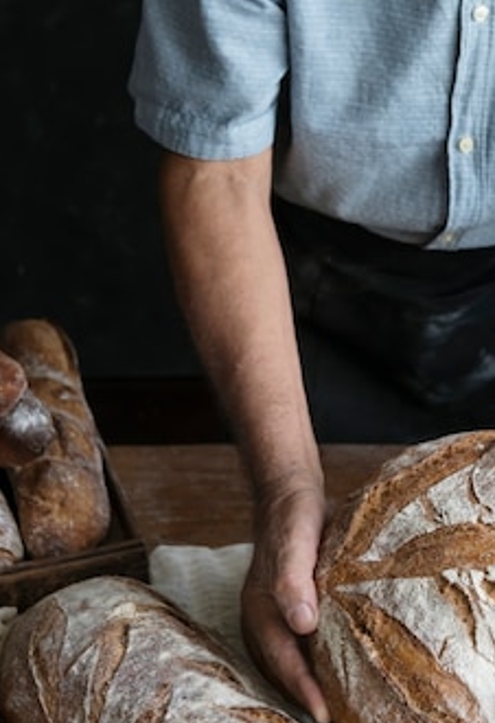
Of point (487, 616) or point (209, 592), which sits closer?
point (487, 616)

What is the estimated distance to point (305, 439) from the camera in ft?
6.93

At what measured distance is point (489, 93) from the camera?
2210mm

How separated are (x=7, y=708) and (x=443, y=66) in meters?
0.92

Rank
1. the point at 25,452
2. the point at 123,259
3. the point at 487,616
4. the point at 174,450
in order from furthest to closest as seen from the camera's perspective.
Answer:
the point at 123,259 > the point at 174,450 > the point at 25,452 > the point at 487,616

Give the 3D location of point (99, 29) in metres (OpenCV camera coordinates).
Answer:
(-0.30, -0.68, 3.65)

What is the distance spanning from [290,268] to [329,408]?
232 millimetres

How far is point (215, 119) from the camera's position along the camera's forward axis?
2.17 m

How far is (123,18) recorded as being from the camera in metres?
3.65

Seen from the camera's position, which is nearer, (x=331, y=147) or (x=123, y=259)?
(x=331, y=147)

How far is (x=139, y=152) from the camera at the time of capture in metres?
3.77

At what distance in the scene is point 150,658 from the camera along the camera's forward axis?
180cm

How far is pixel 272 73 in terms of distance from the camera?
86.0 inches

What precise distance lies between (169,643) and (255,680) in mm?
111

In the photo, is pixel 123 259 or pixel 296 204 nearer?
pixel 296 204

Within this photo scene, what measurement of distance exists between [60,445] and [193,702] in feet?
1.64

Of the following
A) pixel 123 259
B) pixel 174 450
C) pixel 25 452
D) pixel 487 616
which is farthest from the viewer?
pixel 123 259

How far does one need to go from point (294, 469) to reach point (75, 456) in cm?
28

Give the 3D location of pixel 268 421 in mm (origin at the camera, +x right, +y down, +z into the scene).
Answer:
(25, 71, 2106)

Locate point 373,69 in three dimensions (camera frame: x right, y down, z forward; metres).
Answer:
(0.16, -0.36, 2.19)

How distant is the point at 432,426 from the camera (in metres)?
2.68

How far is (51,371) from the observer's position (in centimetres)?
230

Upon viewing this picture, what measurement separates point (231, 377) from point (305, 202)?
0.39 meters
